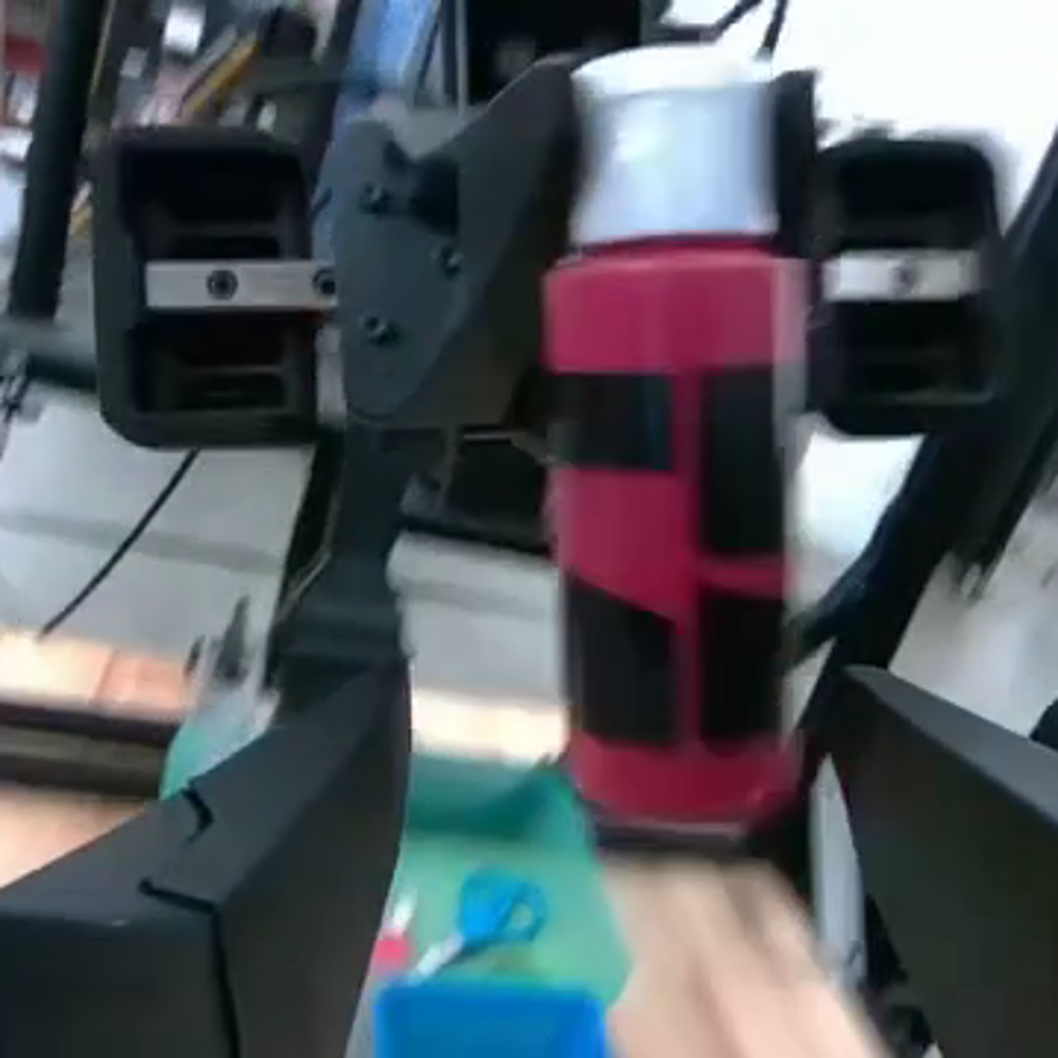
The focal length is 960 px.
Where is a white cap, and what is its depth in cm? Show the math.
Location: (674, 98)
Opposite edges: (585, 147), (770, 139)
Span in the image = sqrt((770 - 585)^2 + (147 - 139)^2) = 185 px
Actual span ≈ 2.3 cm
Distance = focal length * actual span / span in the image = 960 * 2.3 / 185 = 11.9 cm
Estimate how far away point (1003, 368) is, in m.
0.208
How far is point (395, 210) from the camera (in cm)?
17.5
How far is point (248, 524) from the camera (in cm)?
316.2
